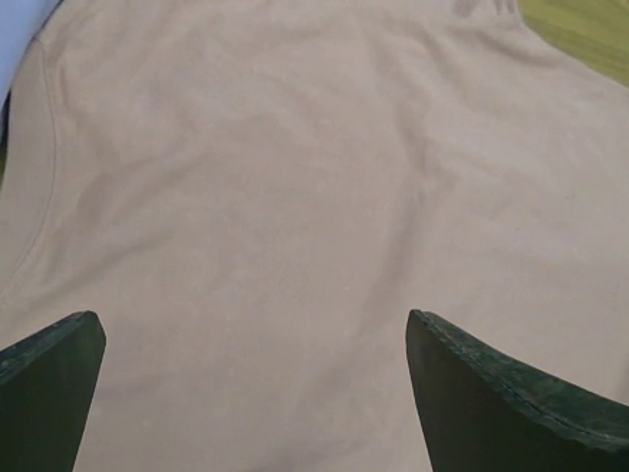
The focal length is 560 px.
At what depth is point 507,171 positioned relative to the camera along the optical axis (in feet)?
1.27

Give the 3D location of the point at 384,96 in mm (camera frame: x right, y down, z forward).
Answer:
(43, -87, 359)

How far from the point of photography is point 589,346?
0.39m

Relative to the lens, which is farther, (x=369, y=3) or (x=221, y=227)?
(x=369, y=3)

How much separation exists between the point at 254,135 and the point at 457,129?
0.14 metres

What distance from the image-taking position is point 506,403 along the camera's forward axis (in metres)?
0.09

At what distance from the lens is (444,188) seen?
36.5 centimetres

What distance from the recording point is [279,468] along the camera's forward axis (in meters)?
0.30

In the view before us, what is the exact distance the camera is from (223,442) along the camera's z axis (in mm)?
287

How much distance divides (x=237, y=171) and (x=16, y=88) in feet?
0.40

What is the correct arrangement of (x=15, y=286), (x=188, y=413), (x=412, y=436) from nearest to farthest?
(x=15, y=286) < (x=188, y=413) < (x=412, y=436)

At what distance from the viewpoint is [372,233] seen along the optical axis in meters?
0.34

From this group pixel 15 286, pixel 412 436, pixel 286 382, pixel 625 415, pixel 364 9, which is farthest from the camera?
pixel 364 9

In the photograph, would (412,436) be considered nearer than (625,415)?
No

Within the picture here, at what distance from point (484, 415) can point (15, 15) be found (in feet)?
0.87

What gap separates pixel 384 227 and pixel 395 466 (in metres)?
0.14

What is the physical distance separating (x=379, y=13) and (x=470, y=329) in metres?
0.21

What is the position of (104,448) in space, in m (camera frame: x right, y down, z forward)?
(-0.104, 0.105, 0.265)

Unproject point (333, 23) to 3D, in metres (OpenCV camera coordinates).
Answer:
(0.011, -0.131, 0.354)

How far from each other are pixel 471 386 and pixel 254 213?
22.2 centimetres

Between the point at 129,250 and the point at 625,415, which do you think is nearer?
the point at 625,415

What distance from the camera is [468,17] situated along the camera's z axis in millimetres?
395

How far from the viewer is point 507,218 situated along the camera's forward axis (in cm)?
38.0
